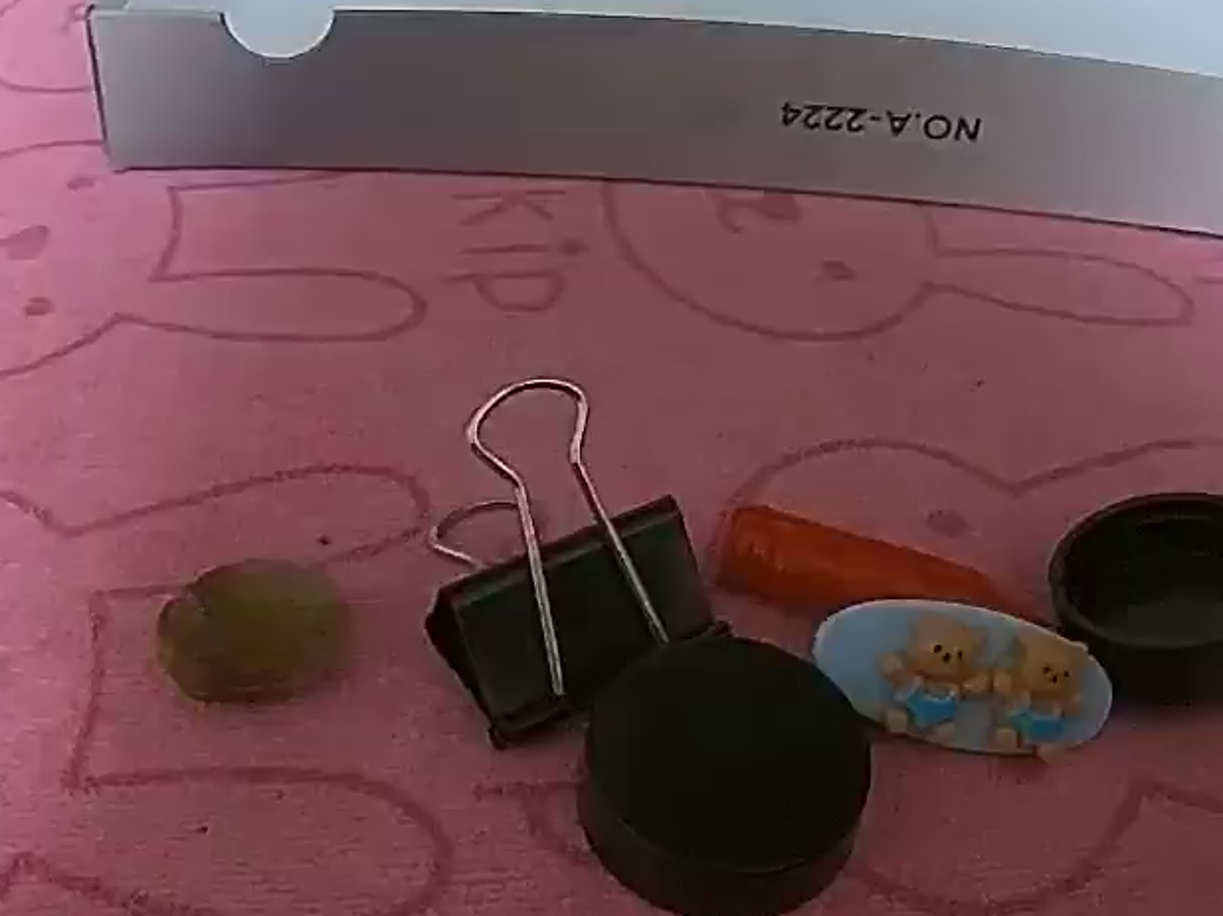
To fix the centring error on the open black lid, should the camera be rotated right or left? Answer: right
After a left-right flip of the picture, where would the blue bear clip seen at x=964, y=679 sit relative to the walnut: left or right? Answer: left
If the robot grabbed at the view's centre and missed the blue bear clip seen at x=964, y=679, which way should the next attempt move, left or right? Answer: right
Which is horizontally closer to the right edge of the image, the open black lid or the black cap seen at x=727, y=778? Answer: the open black lid
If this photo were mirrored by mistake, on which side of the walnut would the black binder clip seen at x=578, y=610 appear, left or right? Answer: left
